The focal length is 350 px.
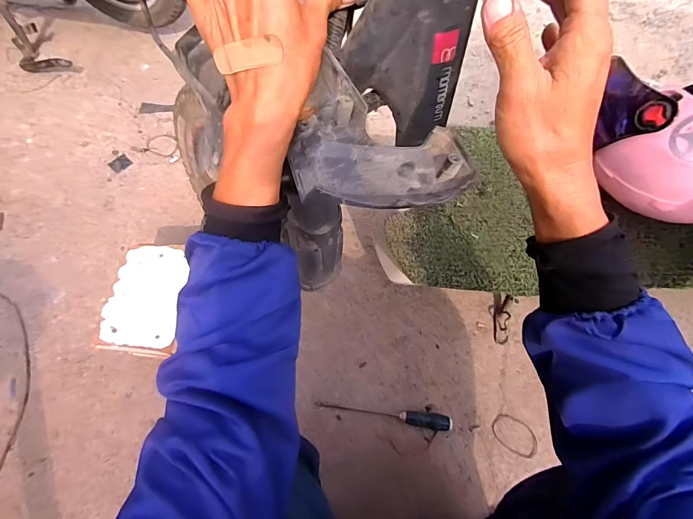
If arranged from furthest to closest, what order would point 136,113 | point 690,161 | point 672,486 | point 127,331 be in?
point 136,113
point 127,331
point 690,161
point 672,486

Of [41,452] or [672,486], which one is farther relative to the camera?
[41,452]

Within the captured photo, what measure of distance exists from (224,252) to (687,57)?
61.79 inches

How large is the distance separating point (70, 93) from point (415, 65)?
3.706 ft

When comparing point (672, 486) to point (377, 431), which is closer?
point (672, 486)

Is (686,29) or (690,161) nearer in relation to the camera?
(690,161)

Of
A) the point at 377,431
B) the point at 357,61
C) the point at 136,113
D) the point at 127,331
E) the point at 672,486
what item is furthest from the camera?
the point at 136,113

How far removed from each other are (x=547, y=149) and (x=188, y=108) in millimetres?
597

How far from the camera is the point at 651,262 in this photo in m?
0.566

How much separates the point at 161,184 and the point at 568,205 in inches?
36.37

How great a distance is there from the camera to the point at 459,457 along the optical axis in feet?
2.197

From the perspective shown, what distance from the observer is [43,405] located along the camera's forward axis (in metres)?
0.681

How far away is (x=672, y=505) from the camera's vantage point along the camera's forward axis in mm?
239

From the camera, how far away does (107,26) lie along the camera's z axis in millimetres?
1107

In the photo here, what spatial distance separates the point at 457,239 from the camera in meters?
0.573

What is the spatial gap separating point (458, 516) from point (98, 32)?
1593 mm

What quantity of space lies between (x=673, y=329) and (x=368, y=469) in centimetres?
57.2

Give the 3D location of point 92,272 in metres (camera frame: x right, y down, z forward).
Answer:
(-0.576, 0.030, 0.791)

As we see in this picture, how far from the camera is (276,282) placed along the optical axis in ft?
0.984

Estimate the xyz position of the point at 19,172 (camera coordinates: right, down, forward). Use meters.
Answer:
(-0.840, -0.225, 0.896)

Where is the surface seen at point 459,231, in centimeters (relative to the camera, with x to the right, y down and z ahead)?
(18.7, -4.6, 57.7)

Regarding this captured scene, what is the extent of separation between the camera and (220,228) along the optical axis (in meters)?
0.290

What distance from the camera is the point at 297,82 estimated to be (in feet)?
0.904
